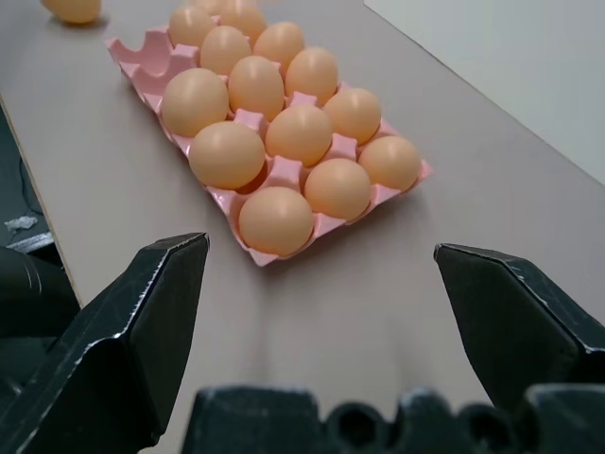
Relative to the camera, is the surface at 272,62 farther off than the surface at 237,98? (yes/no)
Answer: Yes
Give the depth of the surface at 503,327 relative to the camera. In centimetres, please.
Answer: 7.4 cm
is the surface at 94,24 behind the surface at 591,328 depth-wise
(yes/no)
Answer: Yes
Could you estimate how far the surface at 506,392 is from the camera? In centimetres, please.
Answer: 7.3 cm
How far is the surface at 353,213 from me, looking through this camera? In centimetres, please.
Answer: 21.4 cm
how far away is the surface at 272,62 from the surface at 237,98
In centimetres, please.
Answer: 6.0 cm
